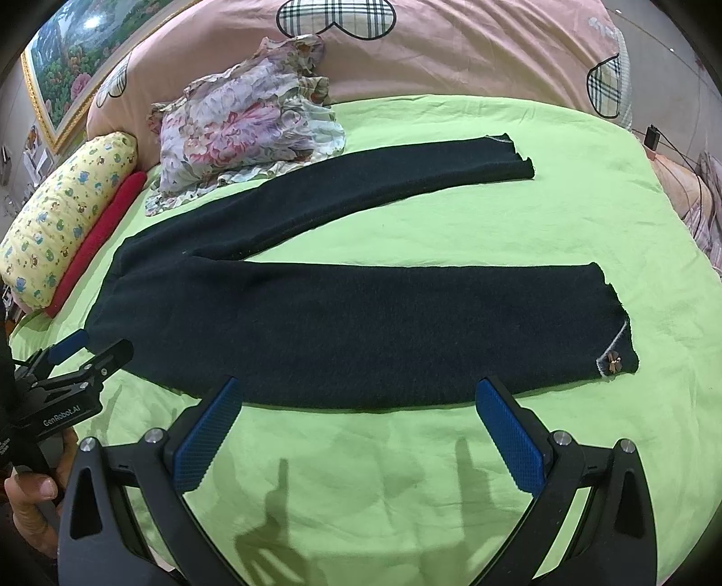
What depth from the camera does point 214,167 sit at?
1.376 ft

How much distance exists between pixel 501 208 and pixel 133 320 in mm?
466

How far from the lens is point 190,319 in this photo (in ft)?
0.842

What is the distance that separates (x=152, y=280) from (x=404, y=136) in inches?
16.83

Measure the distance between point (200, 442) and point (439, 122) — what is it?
488mm

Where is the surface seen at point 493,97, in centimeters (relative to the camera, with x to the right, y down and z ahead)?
(24.8, -36.8, 36.7)

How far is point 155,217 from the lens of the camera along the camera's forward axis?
1.471 ft

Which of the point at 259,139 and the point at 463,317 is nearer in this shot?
the point at 463,317

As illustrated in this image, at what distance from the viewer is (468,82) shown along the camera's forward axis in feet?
1.188

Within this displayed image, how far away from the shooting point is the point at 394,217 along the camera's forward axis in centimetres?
28.2

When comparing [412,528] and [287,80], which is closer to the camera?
[412,528]

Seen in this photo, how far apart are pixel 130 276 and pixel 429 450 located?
461 millimetres

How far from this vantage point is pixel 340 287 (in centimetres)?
23.3

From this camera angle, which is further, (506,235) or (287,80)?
(287,80)

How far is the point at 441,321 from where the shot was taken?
0.193 meters

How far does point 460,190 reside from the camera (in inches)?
11.21

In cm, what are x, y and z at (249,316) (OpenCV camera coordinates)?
(-10.0, 1.8, 24.1)

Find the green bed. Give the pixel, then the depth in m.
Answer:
(451, 496), 0.123 m
